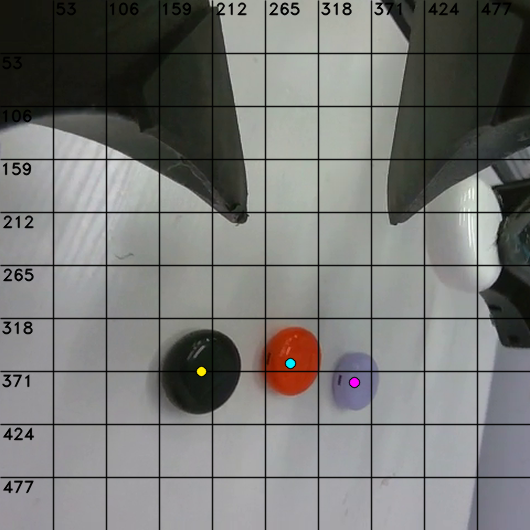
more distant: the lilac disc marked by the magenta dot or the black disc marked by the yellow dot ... the lilac disc
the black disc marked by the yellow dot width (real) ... 47 millimeters
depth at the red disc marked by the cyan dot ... 299 millimeters
